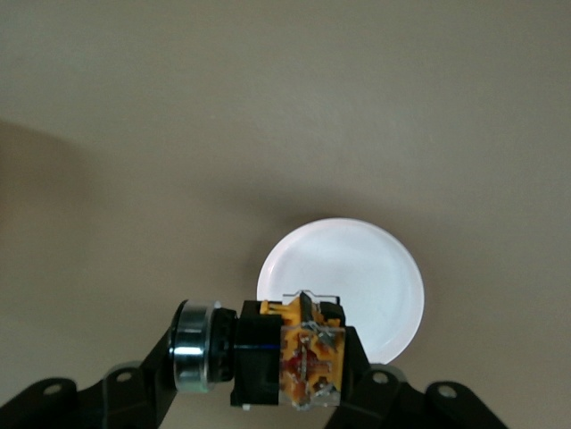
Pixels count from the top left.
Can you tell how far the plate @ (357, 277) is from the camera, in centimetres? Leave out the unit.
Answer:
39.4
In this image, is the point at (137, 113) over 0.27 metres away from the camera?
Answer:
Yes
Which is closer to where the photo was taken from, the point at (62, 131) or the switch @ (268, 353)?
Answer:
switch @ (268, 353)
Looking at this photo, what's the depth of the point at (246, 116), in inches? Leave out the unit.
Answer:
15.1
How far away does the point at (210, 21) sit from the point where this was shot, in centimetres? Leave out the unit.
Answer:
37.3
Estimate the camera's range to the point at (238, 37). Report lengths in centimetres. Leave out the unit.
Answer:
37.2
